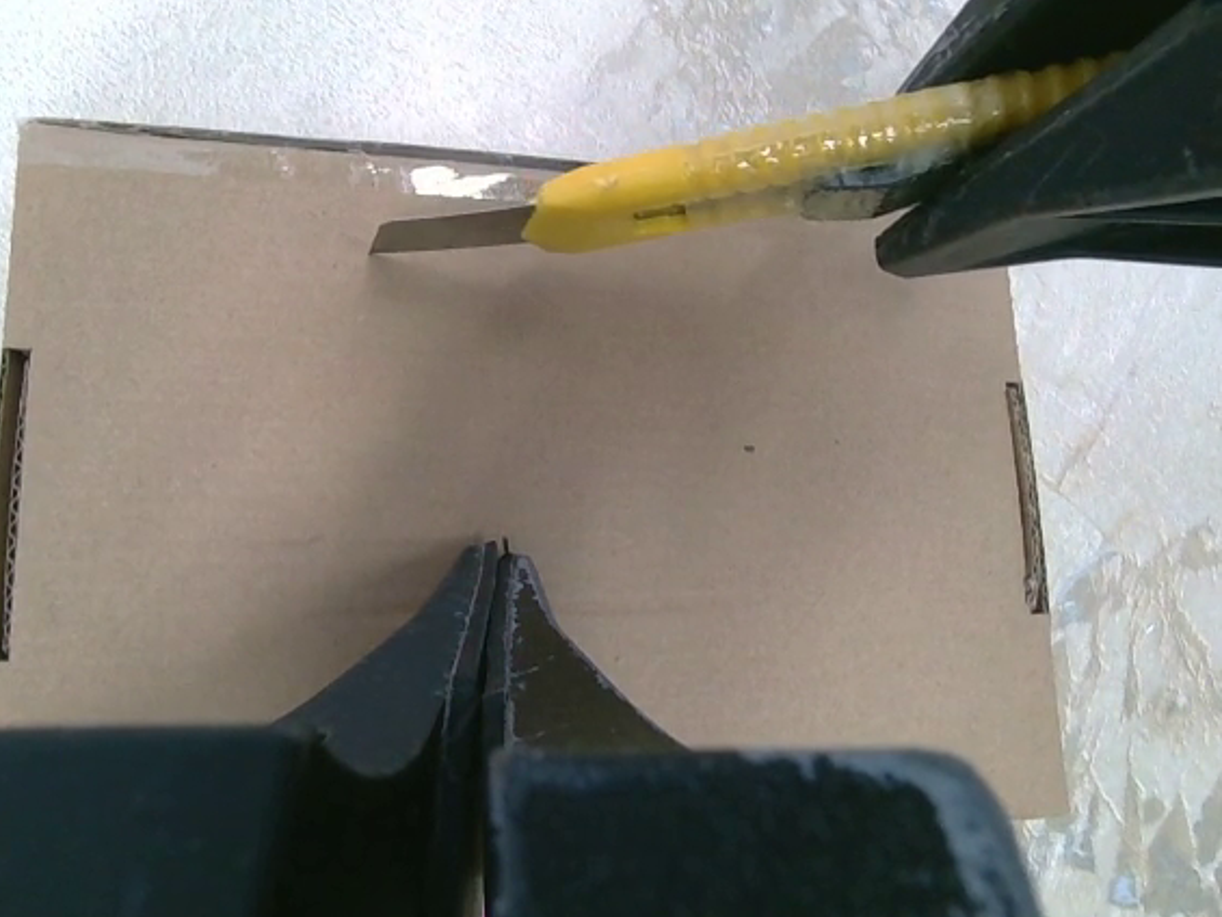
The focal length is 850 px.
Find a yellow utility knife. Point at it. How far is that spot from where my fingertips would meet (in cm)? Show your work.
Where the fingertips would meet: at (497, 572), depth ≈ 14.8 cm
Yellow utility knife: at (758, 171), depth ≈ 12.2 cm
Ahead = object depth − fingertip depth = 12.2 − 14.8 = -2.6 cm
Right of the fingertips ≈ 3.9 cm
Down from the fingertips ≈ -6.2 cm
Total distance = √(ahead² + right² + down²) = √((-2.6)² + 3.9² + (-6.2)²) = 7.8 cm
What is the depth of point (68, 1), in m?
0.182
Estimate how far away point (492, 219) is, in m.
0.161
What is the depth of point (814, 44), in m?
0.227
